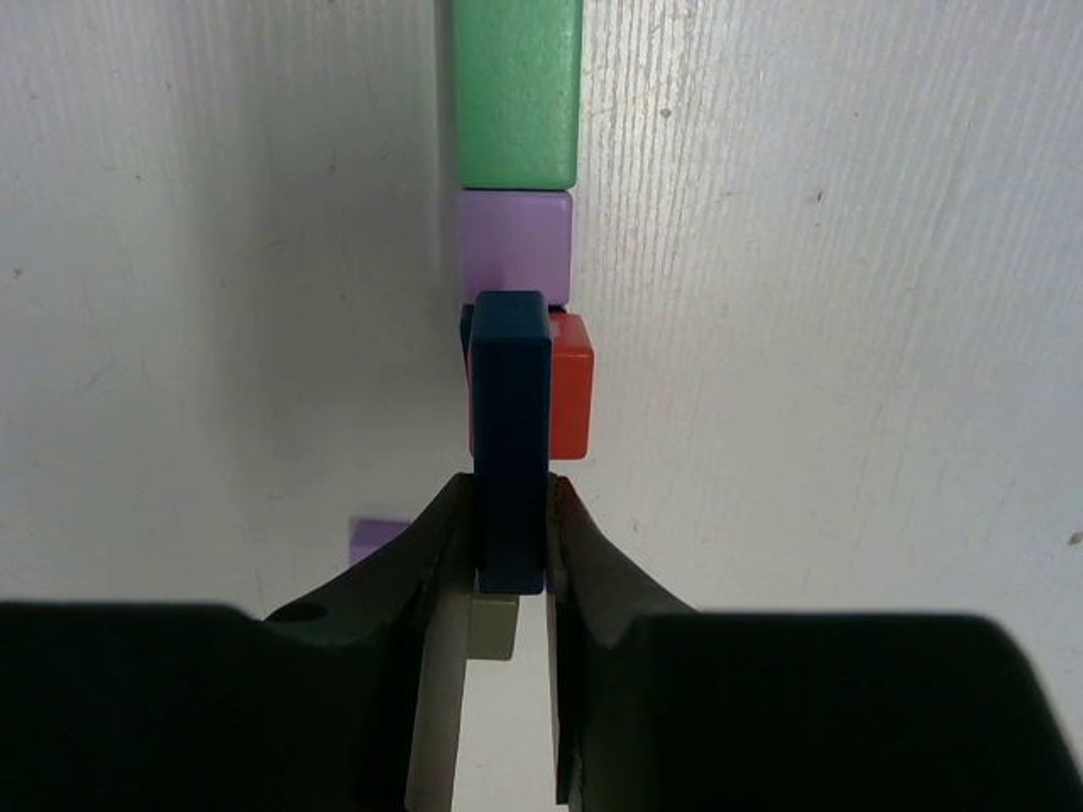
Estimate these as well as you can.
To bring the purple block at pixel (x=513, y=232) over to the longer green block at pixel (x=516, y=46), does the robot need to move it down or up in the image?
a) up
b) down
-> a
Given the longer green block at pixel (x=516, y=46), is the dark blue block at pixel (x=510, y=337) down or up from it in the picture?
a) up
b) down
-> b
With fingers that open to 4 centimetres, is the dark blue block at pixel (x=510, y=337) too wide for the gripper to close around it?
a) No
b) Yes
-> a
